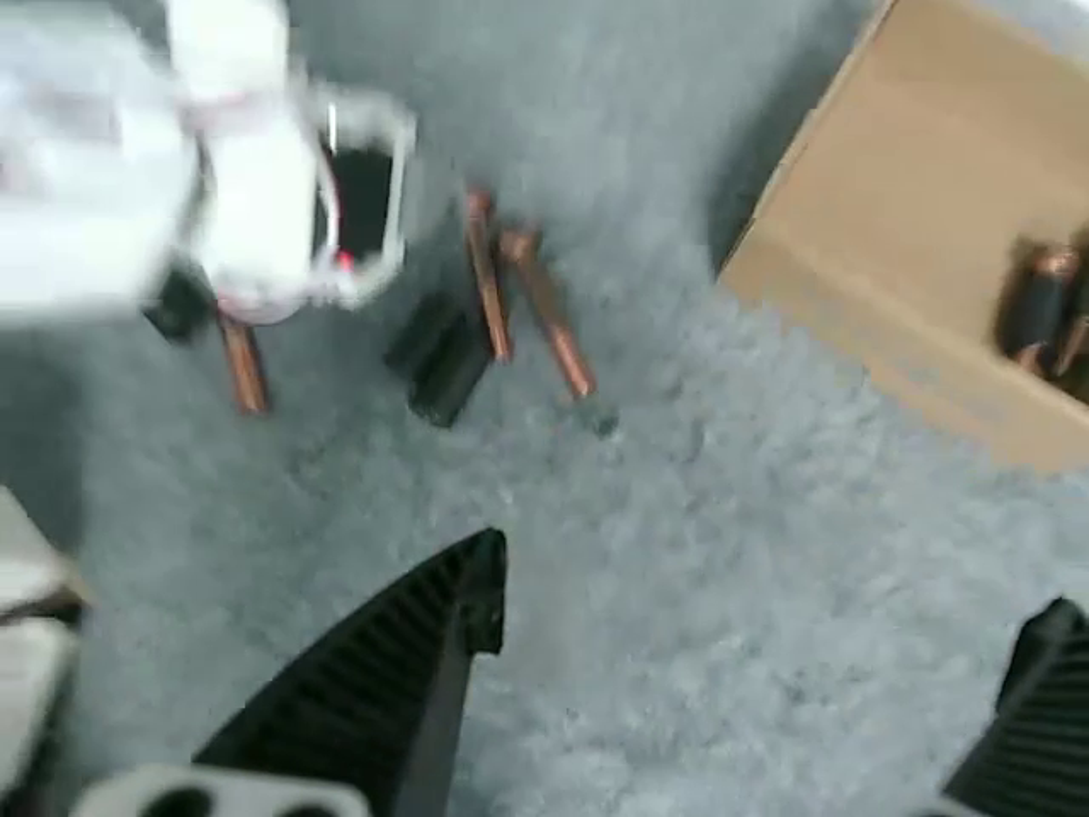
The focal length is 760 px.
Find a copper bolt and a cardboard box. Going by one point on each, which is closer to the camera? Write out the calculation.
Copper bolt: at (516, 242), depth ≈ 30.6 cm
Cardboard box: at (940, 157), depth ≈ 35.0 cm
Depths: 30.6 < 35.0
Answer: copper bolt
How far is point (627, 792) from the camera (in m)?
0.261
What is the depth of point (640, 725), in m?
0.268
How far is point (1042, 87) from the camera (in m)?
0.326
